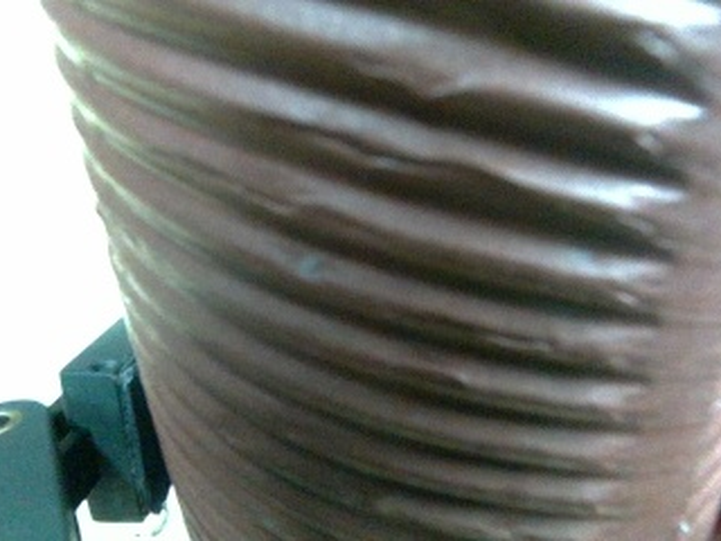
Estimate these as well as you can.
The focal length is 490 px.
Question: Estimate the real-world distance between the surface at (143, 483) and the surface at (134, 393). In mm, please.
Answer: ~14 mm

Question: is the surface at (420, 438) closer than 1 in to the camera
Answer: no

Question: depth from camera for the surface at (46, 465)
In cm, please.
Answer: ~5.9 cm

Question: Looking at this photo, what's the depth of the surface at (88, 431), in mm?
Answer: ~70 mm

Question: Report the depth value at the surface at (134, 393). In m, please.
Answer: ~0.069 m

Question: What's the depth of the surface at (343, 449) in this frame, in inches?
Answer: ~2.0 in

